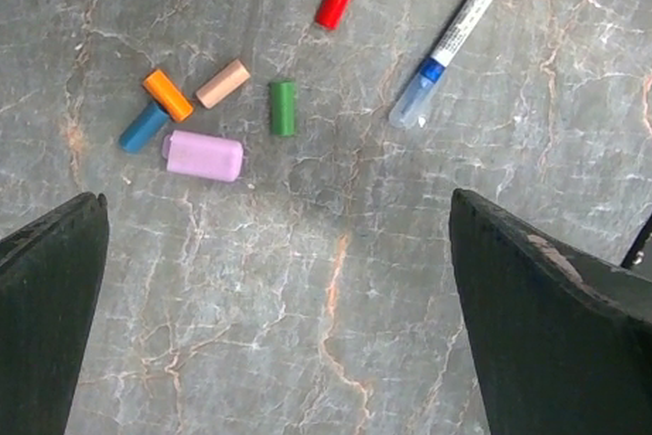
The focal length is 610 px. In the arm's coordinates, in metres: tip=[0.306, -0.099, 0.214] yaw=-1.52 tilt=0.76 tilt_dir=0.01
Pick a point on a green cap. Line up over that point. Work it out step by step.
Green cap: pixel (280, 87)
Where the gripper would land: (265, 116)
Error right in the picture ≈ 0.009 m
Error up in the picture ≈ 0.018 m
Picture right, in the arm's axes = (cos(yaw), sin(yaw)) = (cos(-1.52), sin(-1.52)) = (0.051, -0.999)
Picture up, in the arm's axes = (-sin(yaw), cos(yaw)) = (0.999, 0.051)
Move = error right * picture right + error up * picture up = 0.009 * (0.051, -0.999) + 0.018 * (0.999, 0.051) = (0.018, -0.008) m
Target = tip + move = (0.306, -0.099) + (0.018, -0.008) = (0.324, -0.107) m
Length of the move = sqrt(0.018^2 + (-0.008)^2) = 0.01970 m
Lined up before the move (within 0.02 m)? 0.01970 < 0.02, so yes
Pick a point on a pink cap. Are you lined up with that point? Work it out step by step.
Pink cap: pixel (201, 155)
Where the gripper would land: (265, 116)
Error right in the picture ≈ -0.035 m
Error up in the picture ≈ -0.019 m
Picture right, in the arm's axes = (cos(yaw), sin(yaw)) = (cos(-1.52), sin(-1.52)) = (0.051, -0.999)
Picture up, in the arm's axes = (-sin(yaw), cos(yaw)) = (0.999, 0.051)
Move = error right * picture right + error up * picture up = -0.035 * (0.051, -0.999) + (-0.019) * (0.999, 0.051) = (-0.021, 0.034) m
Target = tip + move = (0.306, -0.099) + (-0.021, 0.034) = (0.285, -0.065) m
Length of the move = sqrt((-0.021)^2 + 0.034^2) = 0.040 m
Lined up (within 0.02 m)? 0.040 >= 0.02, so no
